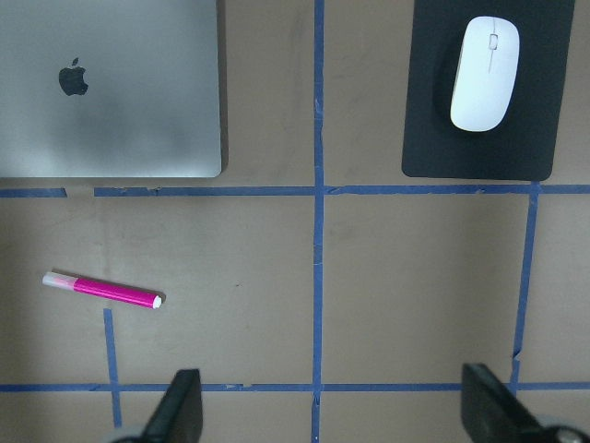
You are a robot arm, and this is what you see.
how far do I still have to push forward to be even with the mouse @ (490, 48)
28.6 cm
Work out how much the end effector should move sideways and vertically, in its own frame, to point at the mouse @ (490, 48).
right: 17.9 cm and up: 19.8 cm
